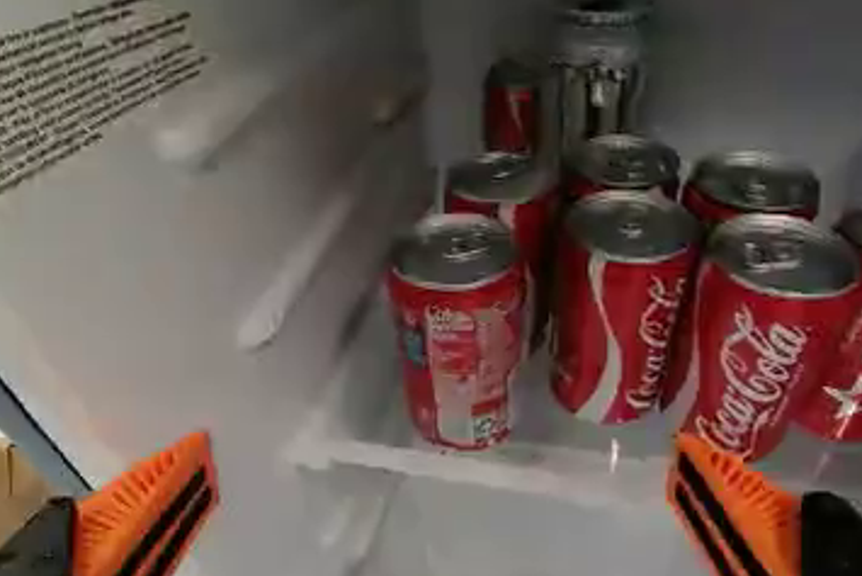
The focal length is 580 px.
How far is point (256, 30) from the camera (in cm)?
21.9
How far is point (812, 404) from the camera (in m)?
0.262
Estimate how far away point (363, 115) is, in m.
0.319
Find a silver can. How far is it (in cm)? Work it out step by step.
Position in the image: (598, 42)
Edges: (551, 72), (643, 76)
Span in pixels = sqrt((643 - 551)^2 + (76 - 72)^2) = 92 px
True span: about 5.0 cm
Distance = focal length * true span / span in pixels = 580 * 5.0 / 92 = 31.5 cm
